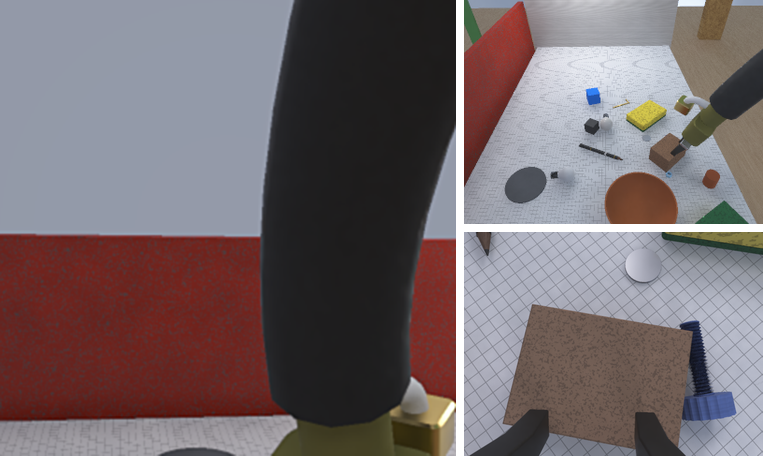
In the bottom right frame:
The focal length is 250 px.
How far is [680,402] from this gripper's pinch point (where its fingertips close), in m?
0.040

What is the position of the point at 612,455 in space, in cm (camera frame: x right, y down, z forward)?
(0.0, 6.7, 15.0)

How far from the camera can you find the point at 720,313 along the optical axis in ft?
0.542

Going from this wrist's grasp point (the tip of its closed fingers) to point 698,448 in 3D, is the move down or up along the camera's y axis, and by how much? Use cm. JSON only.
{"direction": "down", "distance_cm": 3.0}

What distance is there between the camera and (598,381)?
0.114 metres

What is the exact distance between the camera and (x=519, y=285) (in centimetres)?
17.0

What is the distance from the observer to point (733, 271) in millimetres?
170

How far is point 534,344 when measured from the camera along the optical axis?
0.384 feet

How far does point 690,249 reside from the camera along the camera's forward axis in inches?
6.83

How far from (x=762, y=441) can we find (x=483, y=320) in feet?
0.625

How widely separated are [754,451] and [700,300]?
9.8 cm

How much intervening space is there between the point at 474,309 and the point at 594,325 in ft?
0.321

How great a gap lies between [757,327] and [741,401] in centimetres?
4.9

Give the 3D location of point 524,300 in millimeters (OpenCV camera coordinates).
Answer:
(-59, -29, 168)

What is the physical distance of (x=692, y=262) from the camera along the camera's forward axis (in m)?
0.172

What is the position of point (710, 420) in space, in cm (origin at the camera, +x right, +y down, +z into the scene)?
(5.9, 4.7, 15.3)

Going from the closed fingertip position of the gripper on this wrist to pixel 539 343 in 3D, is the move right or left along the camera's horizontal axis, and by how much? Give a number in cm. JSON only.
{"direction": "left", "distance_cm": 2.6}

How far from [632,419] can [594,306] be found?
0.083 metres

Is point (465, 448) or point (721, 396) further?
point (465, 448)

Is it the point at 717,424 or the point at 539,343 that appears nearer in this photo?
the point at 539,343

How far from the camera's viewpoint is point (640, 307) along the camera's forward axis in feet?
0.546

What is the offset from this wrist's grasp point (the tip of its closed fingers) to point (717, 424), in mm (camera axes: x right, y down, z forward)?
(72, 16, 51)

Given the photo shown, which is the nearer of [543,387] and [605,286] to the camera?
[543,387]

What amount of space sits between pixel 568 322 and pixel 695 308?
9.0 centimetres

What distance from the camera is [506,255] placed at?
0.570 ft
